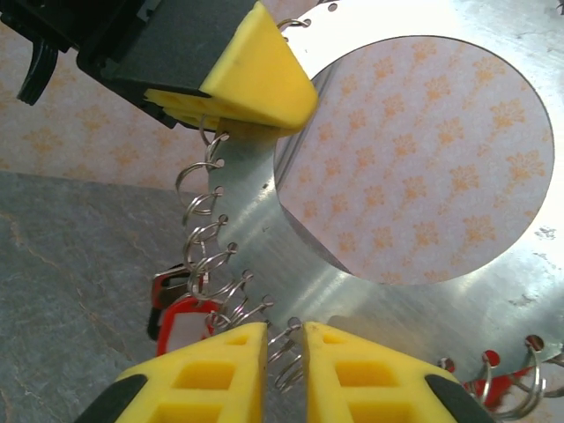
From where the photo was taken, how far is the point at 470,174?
61.6 cm

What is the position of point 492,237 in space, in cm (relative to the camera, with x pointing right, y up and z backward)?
(35.1, -4.9, -58.0)

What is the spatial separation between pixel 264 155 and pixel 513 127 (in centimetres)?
60.3

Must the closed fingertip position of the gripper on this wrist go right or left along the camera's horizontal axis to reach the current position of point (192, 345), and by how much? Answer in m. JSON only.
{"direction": "left", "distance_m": 0.021}

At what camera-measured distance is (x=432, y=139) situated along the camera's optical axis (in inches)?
26.48

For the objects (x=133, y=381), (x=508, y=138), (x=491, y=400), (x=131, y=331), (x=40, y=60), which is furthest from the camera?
(x=508, y=138)

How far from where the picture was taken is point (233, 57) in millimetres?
112

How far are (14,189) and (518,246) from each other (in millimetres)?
641

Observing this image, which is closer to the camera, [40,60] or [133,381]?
[133,381]

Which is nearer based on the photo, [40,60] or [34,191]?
[40,60]

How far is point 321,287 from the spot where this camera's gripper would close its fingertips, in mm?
22

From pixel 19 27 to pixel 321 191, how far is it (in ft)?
2.54

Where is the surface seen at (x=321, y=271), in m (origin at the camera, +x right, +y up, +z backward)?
(0.011, -0.020, -0.110)

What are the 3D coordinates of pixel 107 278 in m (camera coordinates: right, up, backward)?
(-0.232, -0.090, -0.444)

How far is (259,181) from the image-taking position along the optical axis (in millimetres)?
126

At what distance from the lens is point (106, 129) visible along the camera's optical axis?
0.67m

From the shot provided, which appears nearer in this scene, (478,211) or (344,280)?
(344,280)

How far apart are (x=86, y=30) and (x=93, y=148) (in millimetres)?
630

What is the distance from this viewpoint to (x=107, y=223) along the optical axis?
54.3cm

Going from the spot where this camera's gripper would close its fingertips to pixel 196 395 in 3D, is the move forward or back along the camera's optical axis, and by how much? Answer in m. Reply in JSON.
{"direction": "back", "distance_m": 0.035}

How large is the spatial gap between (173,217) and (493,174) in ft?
1.89

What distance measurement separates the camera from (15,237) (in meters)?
0.44

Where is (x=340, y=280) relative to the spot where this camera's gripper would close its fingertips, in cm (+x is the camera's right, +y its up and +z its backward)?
(1.7, 1.3, -1.4)

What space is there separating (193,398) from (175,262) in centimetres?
49.9

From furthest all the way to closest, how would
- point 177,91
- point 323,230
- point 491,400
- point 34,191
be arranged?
point 323,230, point 34,191, point 177,91, point 491,400

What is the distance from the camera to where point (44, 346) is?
33.3cm

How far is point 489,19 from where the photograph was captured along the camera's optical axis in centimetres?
11.2
